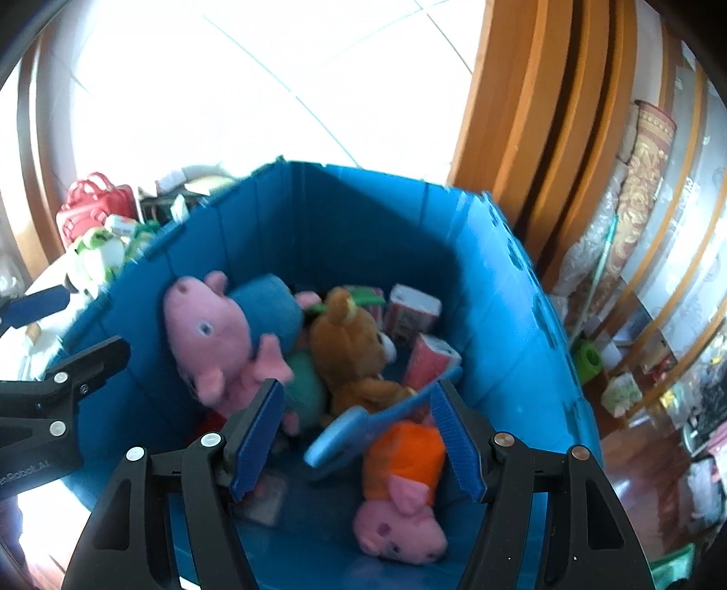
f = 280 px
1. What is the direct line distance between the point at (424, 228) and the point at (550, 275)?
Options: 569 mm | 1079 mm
569 mm
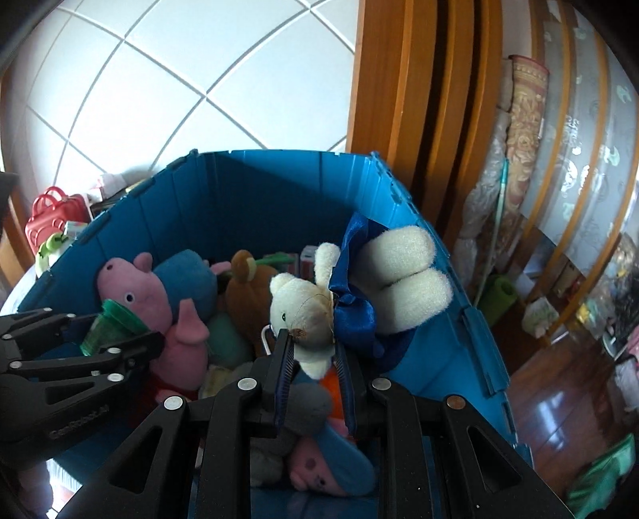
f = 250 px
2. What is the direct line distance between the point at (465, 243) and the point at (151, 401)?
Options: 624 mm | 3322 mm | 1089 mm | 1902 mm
1089 mm
